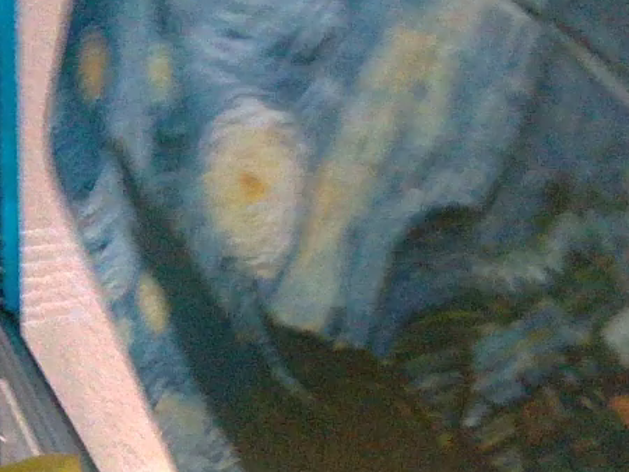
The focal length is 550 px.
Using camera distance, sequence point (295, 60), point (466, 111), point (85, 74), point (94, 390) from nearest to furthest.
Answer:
point (466, 111)
point (295, 60)
point (85, 74)
point (94, 390)

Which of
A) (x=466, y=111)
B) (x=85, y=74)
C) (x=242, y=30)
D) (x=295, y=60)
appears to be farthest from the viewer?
(x=85, y=74)

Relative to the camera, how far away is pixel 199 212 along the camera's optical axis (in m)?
0.236

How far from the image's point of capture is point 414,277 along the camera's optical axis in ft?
0.490

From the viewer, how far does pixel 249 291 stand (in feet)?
0.698

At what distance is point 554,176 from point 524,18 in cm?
3.5

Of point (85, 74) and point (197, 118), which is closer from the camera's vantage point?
point (197, 118)

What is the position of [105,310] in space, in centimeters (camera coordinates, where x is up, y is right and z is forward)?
(-4.5, -12.5, 33.4)

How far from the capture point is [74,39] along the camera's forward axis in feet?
1.057

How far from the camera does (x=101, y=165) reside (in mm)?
313

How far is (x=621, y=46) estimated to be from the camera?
0.105 m

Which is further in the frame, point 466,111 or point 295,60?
point 295,60

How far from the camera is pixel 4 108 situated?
49.5 centimetres

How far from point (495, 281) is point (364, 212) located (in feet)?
0.153

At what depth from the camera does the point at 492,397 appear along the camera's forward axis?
133mm

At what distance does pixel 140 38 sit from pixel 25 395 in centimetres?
38.6

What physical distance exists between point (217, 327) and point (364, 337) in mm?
88

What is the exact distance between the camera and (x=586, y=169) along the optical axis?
0.112 metres

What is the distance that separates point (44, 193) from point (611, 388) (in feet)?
1.284

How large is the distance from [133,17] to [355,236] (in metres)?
0.169

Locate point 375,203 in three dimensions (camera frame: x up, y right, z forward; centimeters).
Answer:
(0.9, 1.8, 15.8)

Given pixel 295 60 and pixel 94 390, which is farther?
pixel 94 390

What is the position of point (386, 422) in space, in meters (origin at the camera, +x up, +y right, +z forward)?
(-0.057, 0.022, 0.162)
